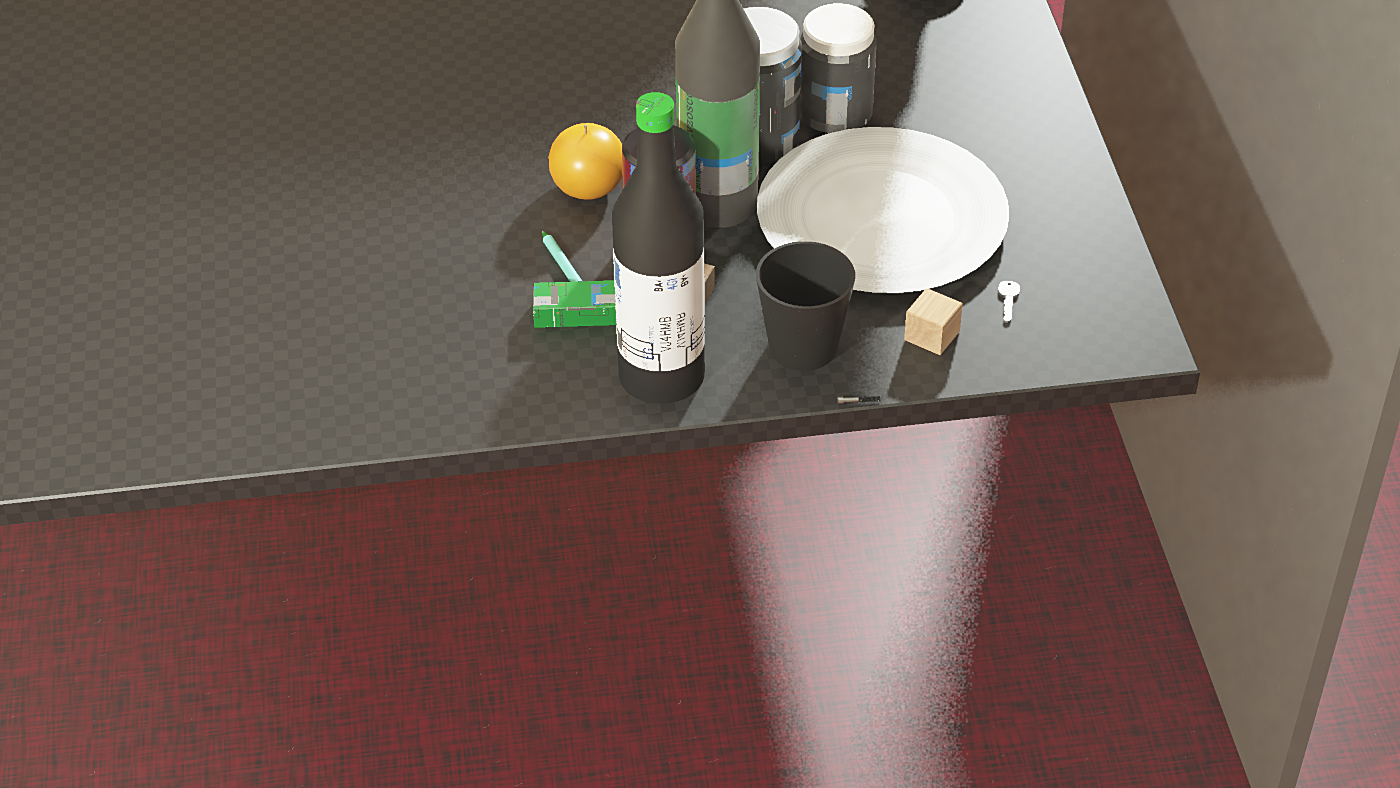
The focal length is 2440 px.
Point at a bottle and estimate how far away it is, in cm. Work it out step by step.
Pixel: (659, 267)
Edges: (613, 248), (703, 247)
Span in the image = sqrt((703 - 613)^2 + (248 - 247)^2) = 90 px
Physical span ≈ 7.4 cm
Depth = focal length * physical span / span in the image = 2440 * 7.4 / 90 = 200.6 cm
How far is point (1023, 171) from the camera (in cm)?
233.8
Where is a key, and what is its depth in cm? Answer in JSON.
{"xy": [1008, 293], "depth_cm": 221.3}
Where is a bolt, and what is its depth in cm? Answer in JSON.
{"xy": [856, 399], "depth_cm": 211.7}
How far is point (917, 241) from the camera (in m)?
2.26
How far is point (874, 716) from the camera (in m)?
2.78
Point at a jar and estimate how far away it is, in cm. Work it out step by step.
Pixel: (837, 68)
Edges: (802, 69), (874, 69)
Span in the image = 874 - 802 = 72 px
Physical span ≈ 6.9 cm
Depth = focal length * physical span / span in the image = 2440 * 6.9 / 72 = 233.8 cm
